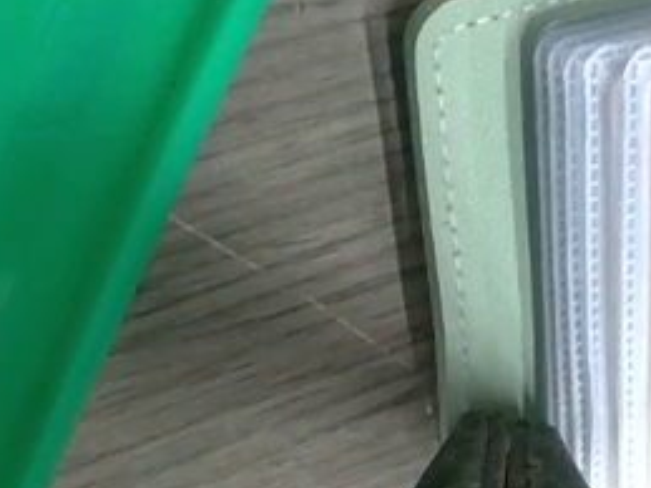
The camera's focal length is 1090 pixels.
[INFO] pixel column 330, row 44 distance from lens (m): 0.119
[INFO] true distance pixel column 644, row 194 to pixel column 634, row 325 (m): 0.019
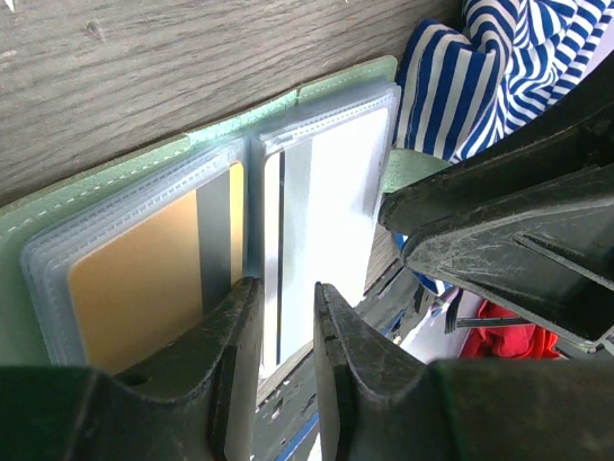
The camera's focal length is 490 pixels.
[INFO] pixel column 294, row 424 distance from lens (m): 0.259
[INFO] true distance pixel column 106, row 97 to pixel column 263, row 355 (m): 0.101
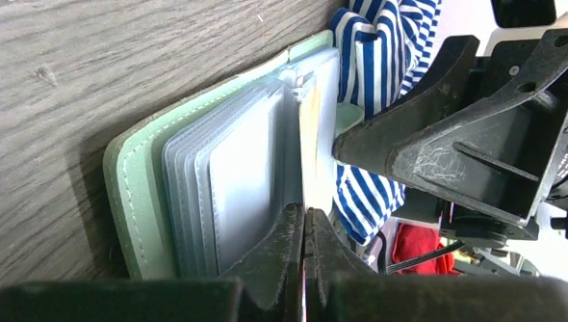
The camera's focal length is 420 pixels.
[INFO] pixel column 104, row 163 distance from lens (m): 0.086
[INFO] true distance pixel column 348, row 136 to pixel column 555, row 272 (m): 0.356
